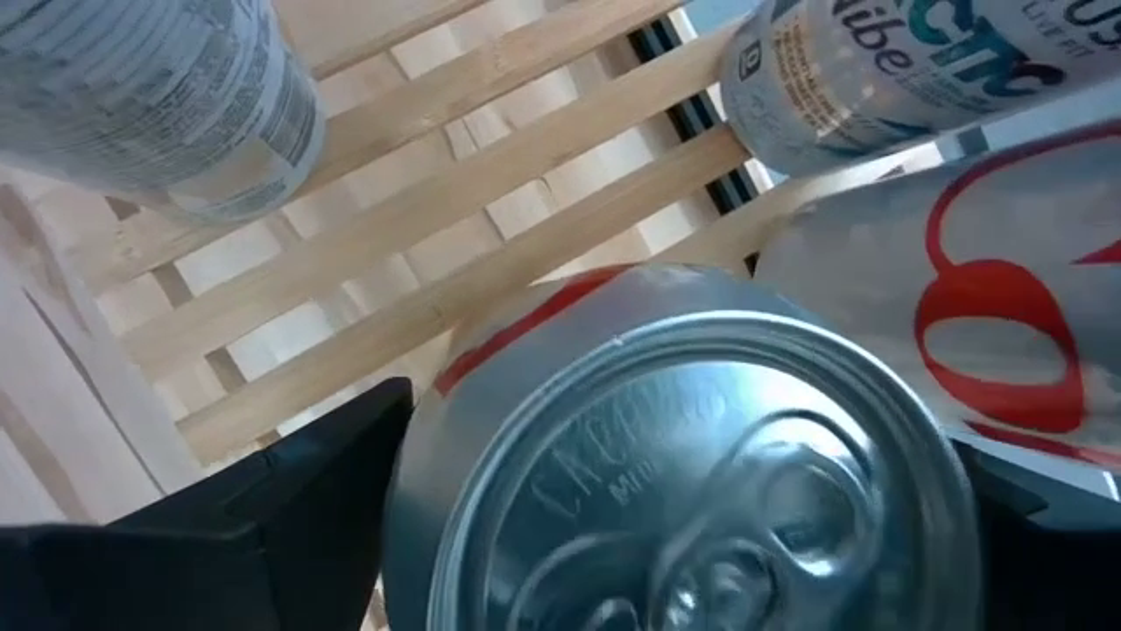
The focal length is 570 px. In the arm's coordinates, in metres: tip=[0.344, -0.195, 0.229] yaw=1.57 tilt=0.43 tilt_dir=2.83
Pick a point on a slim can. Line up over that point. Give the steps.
Slim can: at (162, 113)
Where the gripper would land: (612, 407)
Error right in the image ≈ -0.073 m
Error up in the image ≈ 0.047 m
Image right, in the arm's axes = (cos(yaw), sin(yaw)) = (cos(1.57), sin(1.57)) = (0.001, 1.000)
Image up, in the arm's axes = (-sin(yaw), cos(yaw)) = (-1.000, 0.001)
Move = error right · image right + error up · image up = -0.073 · (0.001, 1.000) + 0.047 · (-1.000, 0.001) = (-0.047, -0.073) m
New position = tip + move = (0.344, -0.195) + (-0.047, -0.073) = (0.297, -0.268) m
Distance to move = √((-0.047)² + (-0.073)²) = 0.087 m
Lined up already (within 0.02 m)? 0.087 ≥ 0.02, so no
